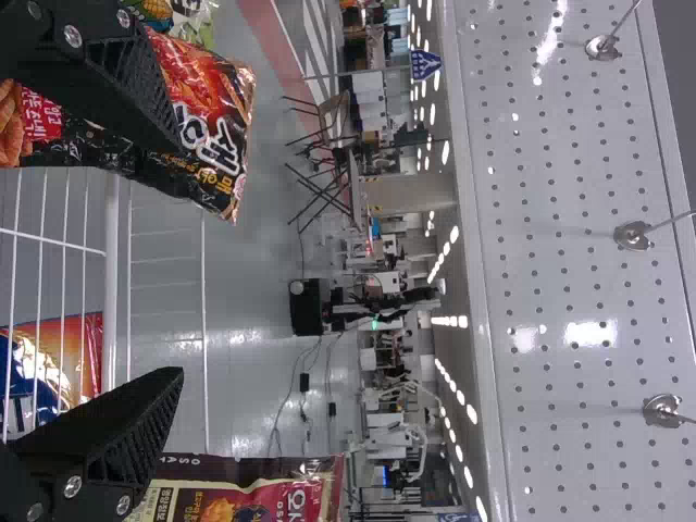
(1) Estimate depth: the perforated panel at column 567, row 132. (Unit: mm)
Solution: The camera is 375 mm from the perforated panel at column 567, row 132.
